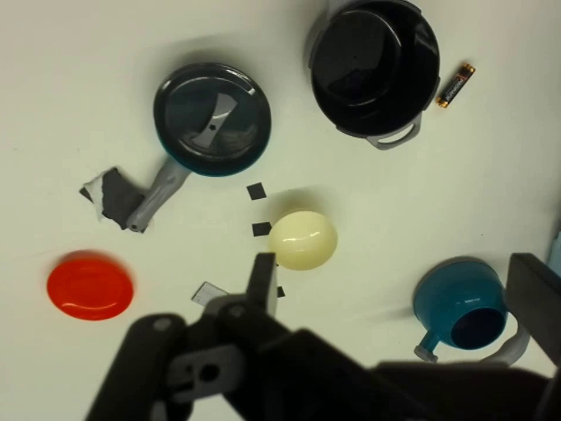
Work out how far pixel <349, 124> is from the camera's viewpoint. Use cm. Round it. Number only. 41
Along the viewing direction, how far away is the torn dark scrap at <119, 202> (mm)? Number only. 483
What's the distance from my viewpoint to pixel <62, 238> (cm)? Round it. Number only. 51
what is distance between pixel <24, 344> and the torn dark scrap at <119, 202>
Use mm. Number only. 256
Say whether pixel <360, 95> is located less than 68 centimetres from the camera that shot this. yep
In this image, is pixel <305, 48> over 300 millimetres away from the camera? yep
